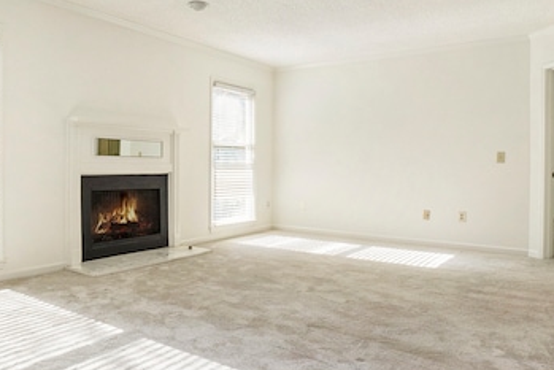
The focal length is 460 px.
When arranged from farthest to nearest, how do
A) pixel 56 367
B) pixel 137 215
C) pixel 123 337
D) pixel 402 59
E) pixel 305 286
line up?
pixel 402 59, pixel 137 215, pixel 305 286, pixel 123 337, pixel 56 367

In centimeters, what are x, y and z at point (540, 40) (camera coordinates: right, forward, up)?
(287, 524, 160)

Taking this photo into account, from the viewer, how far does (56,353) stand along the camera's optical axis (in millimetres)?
2386

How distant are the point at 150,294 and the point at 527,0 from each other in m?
4.16

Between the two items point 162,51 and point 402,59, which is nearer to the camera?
point 162,51

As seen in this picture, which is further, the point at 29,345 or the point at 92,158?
the point at 92,158

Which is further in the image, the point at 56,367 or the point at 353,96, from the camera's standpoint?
the point at 353,96

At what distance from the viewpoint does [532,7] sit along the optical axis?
445cm

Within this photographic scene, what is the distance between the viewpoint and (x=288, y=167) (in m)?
7.19

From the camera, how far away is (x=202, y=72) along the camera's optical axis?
5.83 m

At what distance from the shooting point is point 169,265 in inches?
180

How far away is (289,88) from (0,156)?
440cm

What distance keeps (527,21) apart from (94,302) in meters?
4.93

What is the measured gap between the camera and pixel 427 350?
8.56 feet

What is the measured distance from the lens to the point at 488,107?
18.5ft

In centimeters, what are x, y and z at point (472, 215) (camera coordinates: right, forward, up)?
(235, 580, -36)

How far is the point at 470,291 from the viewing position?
3.86m

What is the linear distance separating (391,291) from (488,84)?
3.17 metres

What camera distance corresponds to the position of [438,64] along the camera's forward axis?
5.95m

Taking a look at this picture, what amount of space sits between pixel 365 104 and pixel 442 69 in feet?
3.50

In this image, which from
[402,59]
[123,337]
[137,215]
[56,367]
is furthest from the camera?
[402,59]

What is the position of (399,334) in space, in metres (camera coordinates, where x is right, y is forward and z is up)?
(0.72, 2.84, -0.89)

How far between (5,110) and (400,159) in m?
4.69
